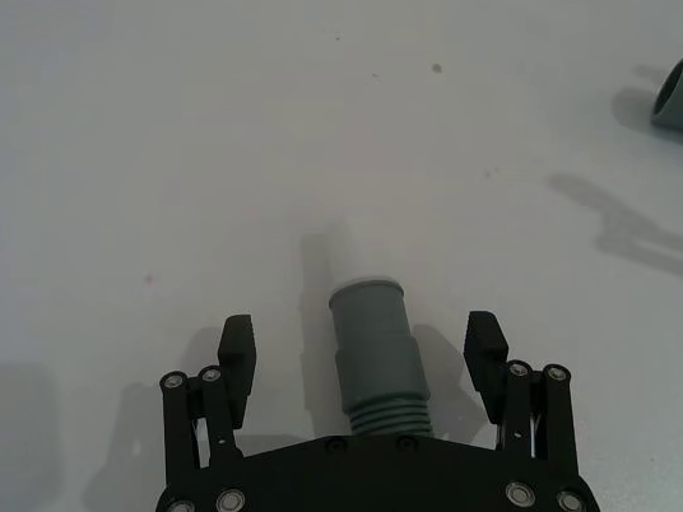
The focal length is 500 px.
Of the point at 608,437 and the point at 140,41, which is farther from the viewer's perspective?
the point at 140,41

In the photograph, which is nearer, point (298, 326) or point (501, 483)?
point (501, 483)

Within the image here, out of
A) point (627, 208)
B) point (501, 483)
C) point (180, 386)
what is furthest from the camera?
point (627, 208)

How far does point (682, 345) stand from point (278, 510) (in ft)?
0.53

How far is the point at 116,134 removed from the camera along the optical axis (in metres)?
0.23

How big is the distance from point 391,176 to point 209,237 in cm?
7.7

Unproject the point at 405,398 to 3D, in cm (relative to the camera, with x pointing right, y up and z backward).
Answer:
(1.9, -4.1, -14.5)

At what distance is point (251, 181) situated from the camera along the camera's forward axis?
20.7 cm

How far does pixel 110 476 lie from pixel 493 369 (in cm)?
12.7

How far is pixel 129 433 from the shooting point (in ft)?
0.55

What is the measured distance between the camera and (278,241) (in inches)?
7.63

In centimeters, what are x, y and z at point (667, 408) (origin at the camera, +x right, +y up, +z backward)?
(11.1, -5.2, -16.8)

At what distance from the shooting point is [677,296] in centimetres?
19.1

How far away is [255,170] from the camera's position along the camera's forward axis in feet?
0.69

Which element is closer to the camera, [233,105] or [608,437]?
[608,437]

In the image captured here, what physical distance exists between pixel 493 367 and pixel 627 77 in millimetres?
185

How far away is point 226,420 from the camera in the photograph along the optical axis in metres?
0.14

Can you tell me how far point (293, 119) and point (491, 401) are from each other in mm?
141

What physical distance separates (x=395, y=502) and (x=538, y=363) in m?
0.09

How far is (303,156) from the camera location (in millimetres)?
208

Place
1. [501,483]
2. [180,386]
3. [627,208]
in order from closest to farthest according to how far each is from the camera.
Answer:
[501,483]
[180,386]
[627,208]

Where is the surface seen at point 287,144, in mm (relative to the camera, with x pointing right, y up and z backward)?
(-23, 47, -212)

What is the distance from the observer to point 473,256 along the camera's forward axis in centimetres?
18.9
